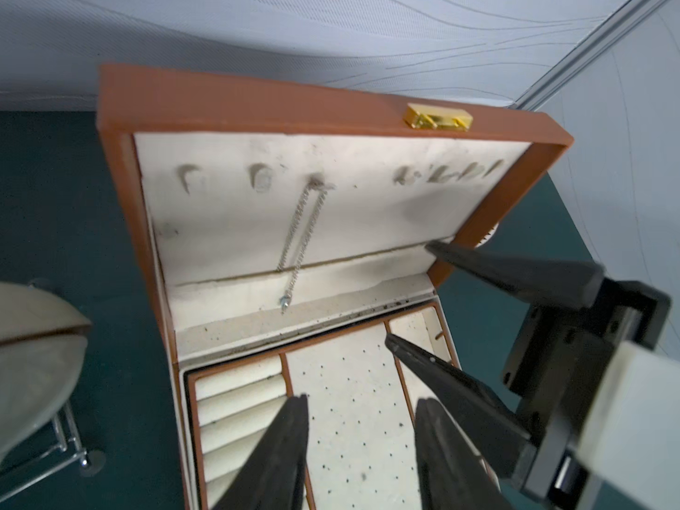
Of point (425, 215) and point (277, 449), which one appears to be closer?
point (277, 449)

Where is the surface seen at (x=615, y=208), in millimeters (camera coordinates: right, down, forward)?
(488, -76, 512)

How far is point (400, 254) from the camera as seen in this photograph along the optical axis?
0.824 ft

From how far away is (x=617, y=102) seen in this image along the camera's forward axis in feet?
1.565

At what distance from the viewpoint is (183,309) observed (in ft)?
0.640

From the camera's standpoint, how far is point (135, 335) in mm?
257

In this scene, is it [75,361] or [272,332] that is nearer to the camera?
[75,361]

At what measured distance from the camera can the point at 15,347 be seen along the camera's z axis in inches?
4.54

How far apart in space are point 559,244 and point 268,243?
1.774 feet

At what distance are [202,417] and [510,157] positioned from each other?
9.85 inches

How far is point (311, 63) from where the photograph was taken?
1.147ft

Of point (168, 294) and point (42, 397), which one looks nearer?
point (42, 397)

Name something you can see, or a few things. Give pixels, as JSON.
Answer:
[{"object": "silver jewelry chain", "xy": [308, 234]}]

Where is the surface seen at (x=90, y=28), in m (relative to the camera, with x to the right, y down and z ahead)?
(-0.191, -0.164, 0.247)

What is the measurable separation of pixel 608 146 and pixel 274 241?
24.56 inches

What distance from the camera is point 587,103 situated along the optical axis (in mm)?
512

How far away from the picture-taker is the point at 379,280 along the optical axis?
0.905ft

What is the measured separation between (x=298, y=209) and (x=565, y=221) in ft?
1.912
